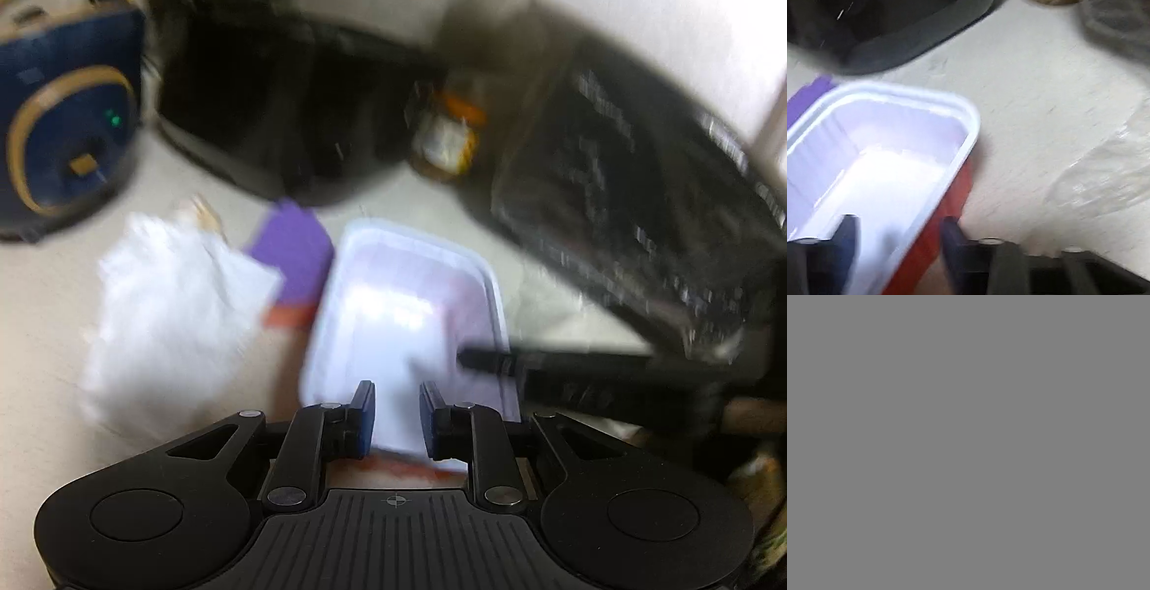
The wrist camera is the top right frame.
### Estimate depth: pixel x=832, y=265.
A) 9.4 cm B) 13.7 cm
A) 9.4 cm

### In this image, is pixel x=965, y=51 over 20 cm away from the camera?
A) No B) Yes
B) Yes

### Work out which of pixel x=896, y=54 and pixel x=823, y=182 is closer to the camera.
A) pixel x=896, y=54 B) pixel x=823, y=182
B) pixel x=823, y=182

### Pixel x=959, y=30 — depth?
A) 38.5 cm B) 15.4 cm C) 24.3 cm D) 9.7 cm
A) 38.5 cm

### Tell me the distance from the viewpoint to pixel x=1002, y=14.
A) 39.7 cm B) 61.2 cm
A) 39.7 cm

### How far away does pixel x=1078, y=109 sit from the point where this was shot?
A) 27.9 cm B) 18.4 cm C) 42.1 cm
A) 27.9 cm

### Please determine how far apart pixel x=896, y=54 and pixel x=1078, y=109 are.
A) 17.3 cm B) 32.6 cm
A) 17.3 cm

